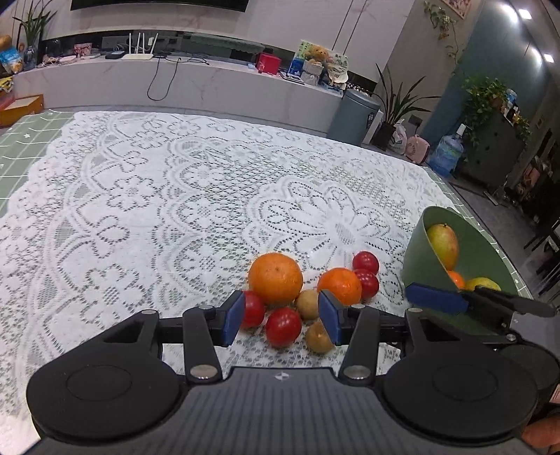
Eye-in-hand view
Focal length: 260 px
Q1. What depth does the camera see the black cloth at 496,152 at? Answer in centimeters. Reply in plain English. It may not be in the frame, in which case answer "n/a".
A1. n/a

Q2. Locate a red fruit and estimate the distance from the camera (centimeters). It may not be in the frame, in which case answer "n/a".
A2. 282,326, 19.5 cm

